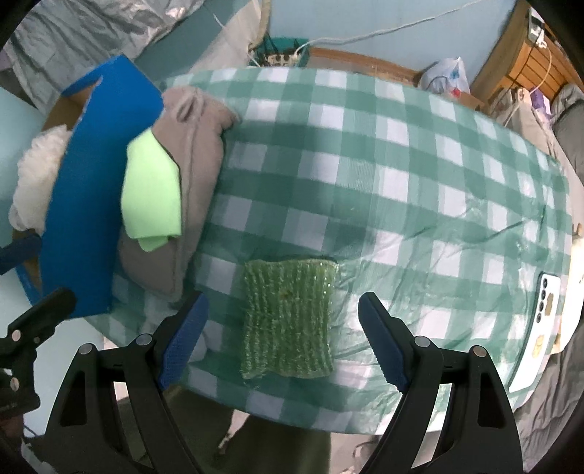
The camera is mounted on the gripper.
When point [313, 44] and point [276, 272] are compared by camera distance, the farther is point [313, 44].
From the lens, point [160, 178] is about 6.8 inches away.
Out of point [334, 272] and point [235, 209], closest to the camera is point [334, 272].
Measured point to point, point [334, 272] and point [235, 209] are 4.1 inches apart.
